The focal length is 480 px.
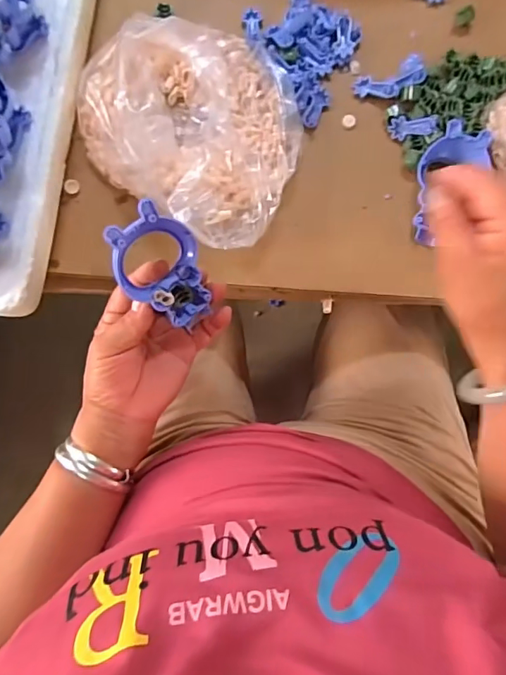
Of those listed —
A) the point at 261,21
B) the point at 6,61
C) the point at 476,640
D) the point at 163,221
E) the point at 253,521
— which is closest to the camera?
the point at 476,640

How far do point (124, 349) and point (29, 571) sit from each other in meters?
0.162

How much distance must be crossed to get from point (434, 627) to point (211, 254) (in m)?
0.320

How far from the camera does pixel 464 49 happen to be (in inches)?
17.95

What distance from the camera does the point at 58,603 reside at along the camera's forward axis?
0.236 m

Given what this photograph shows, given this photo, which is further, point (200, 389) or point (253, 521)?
point (200, 389)

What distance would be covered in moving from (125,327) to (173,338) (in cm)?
4.7

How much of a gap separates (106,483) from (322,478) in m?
0.161

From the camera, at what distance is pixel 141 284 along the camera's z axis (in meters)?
0.350

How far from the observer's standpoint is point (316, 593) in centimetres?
21.7

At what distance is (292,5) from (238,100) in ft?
0.372

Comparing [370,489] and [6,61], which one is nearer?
[370,489]

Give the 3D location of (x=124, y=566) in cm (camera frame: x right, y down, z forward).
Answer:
(-6.5, 11.6, 24.4)

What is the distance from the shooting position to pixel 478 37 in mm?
459

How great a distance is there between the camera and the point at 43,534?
335 millimetres

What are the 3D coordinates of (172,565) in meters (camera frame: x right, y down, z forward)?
(-0.040, 0.112, 0.237)

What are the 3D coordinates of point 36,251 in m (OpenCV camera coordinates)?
(-0.179, -0.071, 0.398)

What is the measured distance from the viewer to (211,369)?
1.612ft

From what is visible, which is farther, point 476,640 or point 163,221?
point 163,221

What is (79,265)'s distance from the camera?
1.464ft

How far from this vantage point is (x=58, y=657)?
210 millimetres

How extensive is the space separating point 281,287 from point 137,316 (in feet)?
0.489

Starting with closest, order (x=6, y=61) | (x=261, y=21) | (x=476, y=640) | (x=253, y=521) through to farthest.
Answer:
(x=476, y=640)
(x=253, y=521)
(x=6, y=61)
(x=261, y=21)
